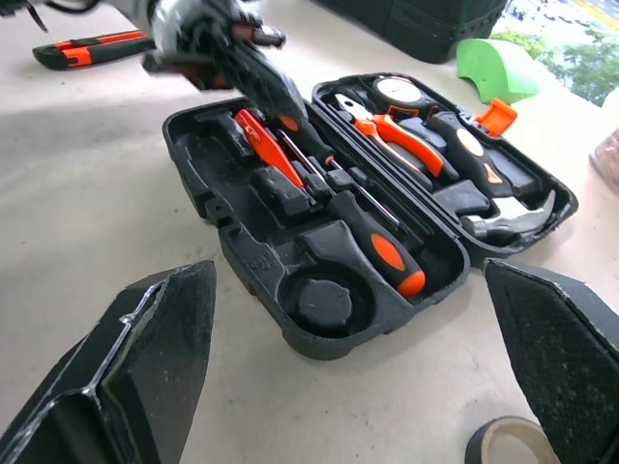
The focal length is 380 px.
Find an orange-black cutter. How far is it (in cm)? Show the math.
Pixel: (93, 48)
Edges: (92, 38), (96, 65)
Size in pixels = sqrt((96 - 92)**2 + (65 - 38)**2) = 27 px
Real size ~ 2.9 cm
Depth = focal length * real size / size in pixels = 380 * 2.9 / 27 = 40.8 cm
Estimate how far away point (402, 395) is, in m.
0.211
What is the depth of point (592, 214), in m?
0.332
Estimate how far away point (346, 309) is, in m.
0.225
